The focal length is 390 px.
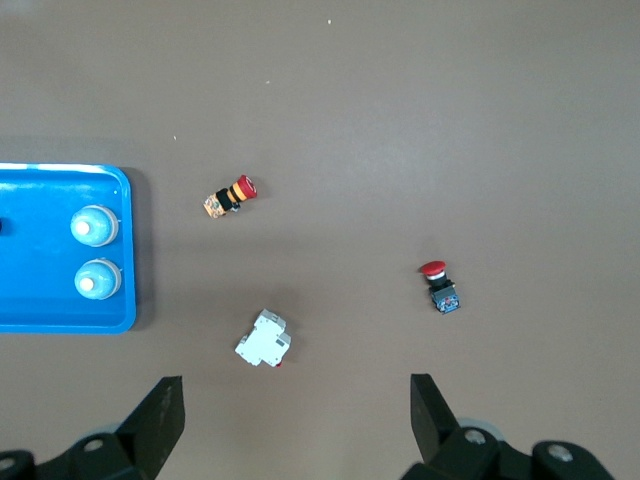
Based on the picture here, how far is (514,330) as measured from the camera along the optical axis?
637mm

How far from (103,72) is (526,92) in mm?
647

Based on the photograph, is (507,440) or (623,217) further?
(507,440)

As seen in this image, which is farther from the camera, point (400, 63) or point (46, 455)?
point (46, 455)

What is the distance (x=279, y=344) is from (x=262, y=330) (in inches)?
1.37

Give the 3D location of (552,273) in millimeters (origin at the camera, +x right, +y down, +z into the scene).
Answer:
(374, 52, 625)

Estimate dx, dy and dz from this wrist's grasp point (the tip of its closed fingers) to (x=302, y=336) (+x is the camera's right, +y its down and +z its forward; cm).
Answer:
(-2.2, 9.7, 47.4)

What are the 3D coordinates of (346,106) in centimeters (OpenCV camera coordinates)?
(3.7, -20.7, 59.1)

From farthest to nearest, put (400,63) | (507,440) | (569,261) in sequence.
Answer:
1. (507,440)
2. (569,261)
3. (400,63)

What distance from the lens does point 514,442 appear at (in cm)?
66.3

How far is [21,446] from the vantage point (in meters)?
0.663

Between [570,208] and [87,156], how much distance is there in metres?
0.767

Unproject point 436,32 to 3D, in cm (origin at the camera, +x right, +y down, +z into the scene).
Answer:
(17.2, -31.4, 57.7)

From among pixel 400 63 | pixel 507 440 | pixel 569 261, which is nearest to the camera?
pixel 400 63

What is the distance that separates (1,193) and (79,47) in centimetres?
26.0

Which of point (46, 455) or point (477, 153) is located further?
point (46, 455)

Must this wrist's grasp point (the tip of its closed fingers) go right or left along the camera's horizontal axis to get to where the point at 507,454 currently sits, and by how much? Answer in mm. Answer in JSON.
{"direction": "right", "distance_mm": 61}

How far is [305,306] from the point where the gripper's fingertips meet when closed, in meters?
0.470

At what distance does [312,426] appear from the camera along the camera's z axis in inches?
25.96

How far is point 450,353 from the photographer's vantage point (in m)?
0.642

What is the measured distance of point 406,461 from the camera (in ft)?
2.190

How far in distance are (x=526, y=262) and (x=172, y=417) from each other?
0.618 meters

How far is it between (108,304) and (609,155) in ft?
2.731

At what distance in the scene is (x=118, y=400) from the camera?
0.653 meters

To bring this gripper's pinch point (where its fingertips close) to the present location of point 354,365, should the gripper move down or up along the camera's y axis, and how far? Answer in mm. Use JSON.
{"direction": "down", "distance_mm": 147}

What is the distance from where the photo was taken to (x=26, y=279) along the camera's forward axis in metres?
0.622

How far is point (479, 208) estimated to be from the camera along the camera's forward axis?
0.611 m
